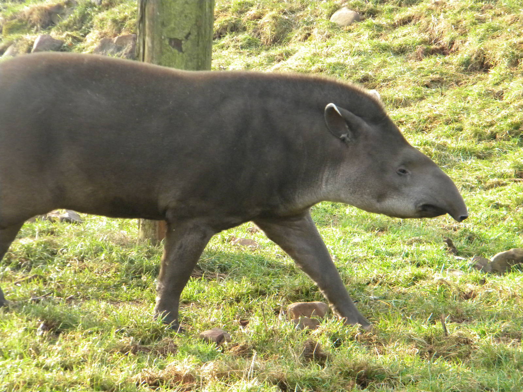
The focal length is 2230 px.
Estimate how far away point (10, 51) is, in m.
12.455
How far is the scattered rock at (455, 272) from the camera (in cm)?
840.0
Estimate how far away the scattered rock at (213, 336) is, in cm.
723.0
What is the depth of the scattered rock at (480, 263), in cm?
850.0
